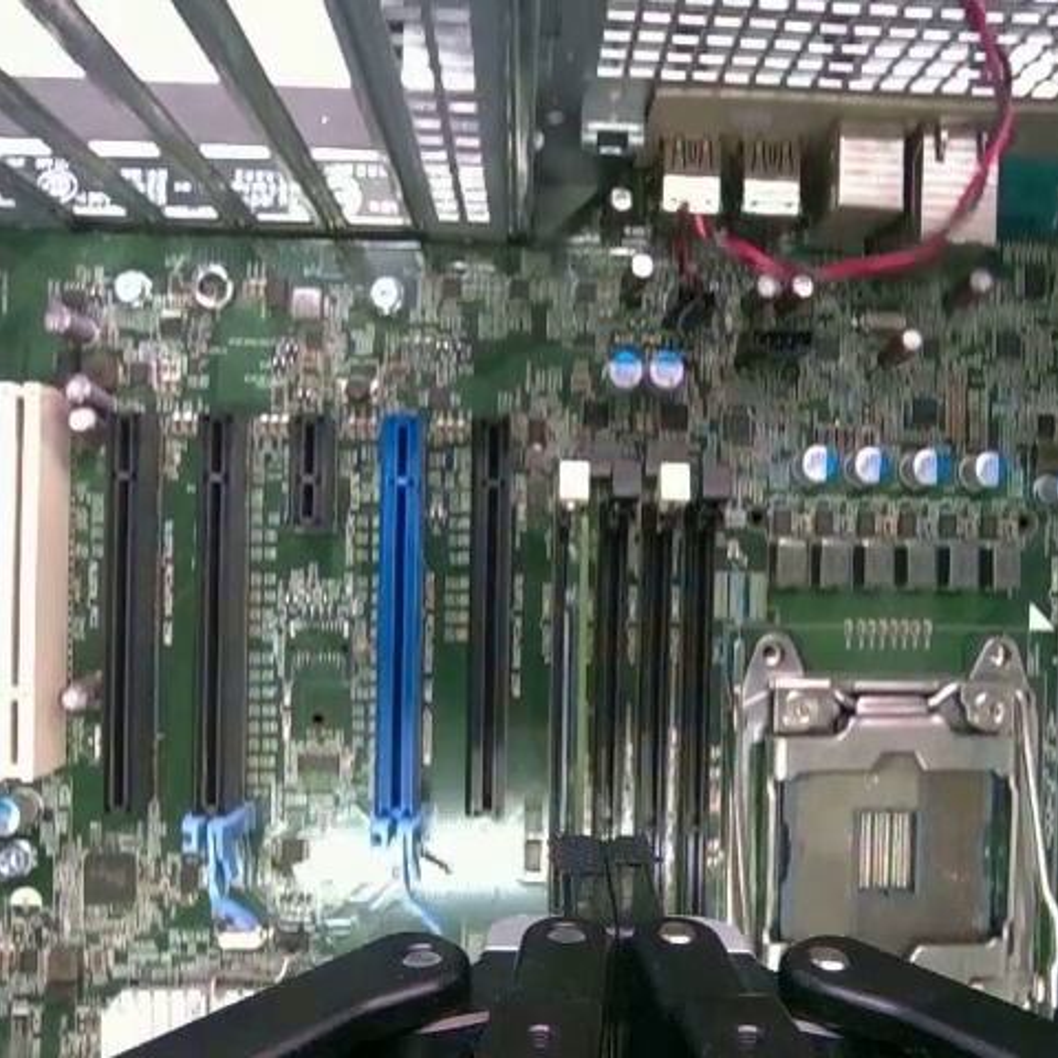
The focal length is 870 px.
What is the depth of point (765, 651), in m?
0.211
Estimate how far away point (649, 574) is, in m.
0.207
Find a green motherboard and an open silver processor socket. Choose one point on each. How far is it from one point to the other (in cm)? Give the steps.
Green motherboard: pixel (300, 730), depth ≈ 20.4 cm
Open silver processor socket: pixel (893, 838), depth ≈ 20.9 cm
Offset in the image plane ≈ 14.4 cm
Depth offset = 20.9 − 20.4 = 0.5 cm
Total distance = √(offset in the image plane² + depth offset²) = √(14.4² + 0.5²) = 14.4 cm
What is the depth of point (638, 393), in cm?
20.8
